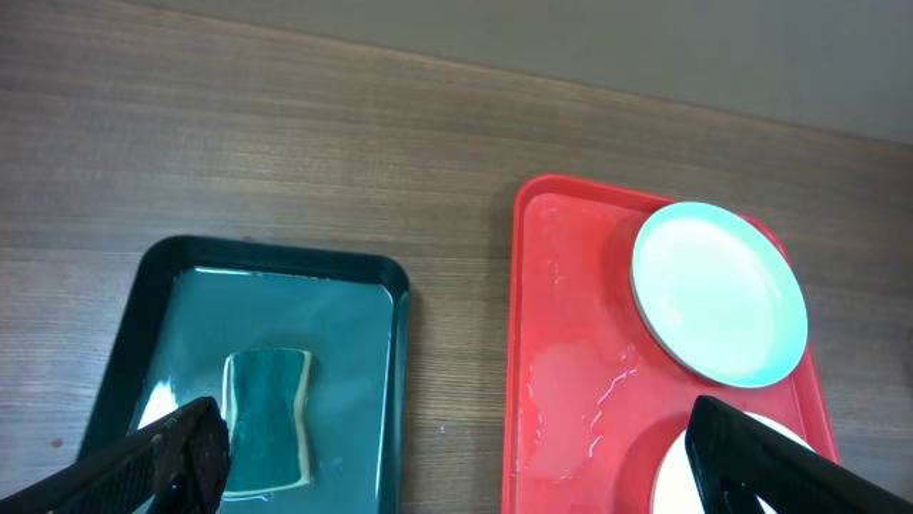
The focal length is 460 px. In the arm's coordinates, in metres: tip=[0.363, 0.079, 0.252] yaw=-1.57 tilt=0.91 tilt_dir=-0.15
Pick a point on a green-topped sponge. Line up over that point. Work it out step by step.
Green-topped sponge: at (264, 380)
Going straight down, the gripper lands at: (383, 460)
Offset right in the picture ~ -0.083 m
Offset up in the picture ~ 0.047 m
Picture right, in the arm's axes = (cos(yaw), sin(yaw)) = (cos(-1.57), sin(-1.57)) = (0.001, -1.000)
Picture up, in the arm's axes = (-sin(yaw), cos(yaw)) = (1.000, 0.001)
Move = offset right * picture right + offset up * picture up = -0.083 * (0.001, -1.000) + 0.047 * (1.000, 0.001) = (0.047, 0.083) m
New position = tip + move = (0.363, 0.079) + (0.047, 0.083) = (0.410, 0.162) m
Distance to move = sqrt(0.047**2 + 0.083**2) = 0.095 m
Lined up already (within 0.02 m)? 0.095 >= 0.02, so no
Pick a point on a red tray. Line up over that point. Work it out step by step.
Red tray: at (601, 391)
Going straight down, the gripper lands at: (383, 460)
Offset right in the picture ~ 0.176 m
Offset up in the picture ~ 0.055 m
Picture right, in the arm's axes = (cos(yaw), sin(yaw)) = (cos(-1.57), sin(-1.57)) = (0.001, -1.000)
Picture up, in the arm's axes = (-sin(yaw), cos(yaw)) = (1.000, 0.001)
Move = offset right * picture right + offset up * picture up = 0.176 * (0.001, -1.000) + 0.055 * (1.000, 0.001) = (0.055, -0.176) m
New position = tip + move = (0.363, 0.079) + (0.055, -0.176) = (0.418, -0.097) m
Distance to move = sqrt(0.055**2 + (-0.176)**2) = 0.184 m
Lined up already (within 0.02 m)? 0.184 >= 0.02, so no
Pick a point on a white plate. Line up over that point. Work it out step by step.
White plate: at (718, 294)
Going straight down, the gripper lands at: (383, 460)
Offset right in the picture ~ 0.313 m
Offset up in the picture ~ 0.152 m
Picture right, in the arm's axes = (cos(yaw), sin(yaw)) = (cos(-1.57), sin(-1.57)) = (0.001, -1.000)
Picture up, in the arm's axes = (-sin(yaw), cos(yaw)) = (1.000, 0.001)
Move = offset right * picture right + offset up * picture up = 0.313 * (0.001, -1.000) + 0.152 * (1.000, 0.001) = (0.152, -0.313) m
New position = tip + move = (0.363, 0.079) + (0.152, -0.313) = (0.515, -0.234) m
Distance to move = sqrt(0.152**2 + (-0.313)**2) = 0.348 m
Lined up already (within 0.02 m)? 0.348 >= 0.02, so no
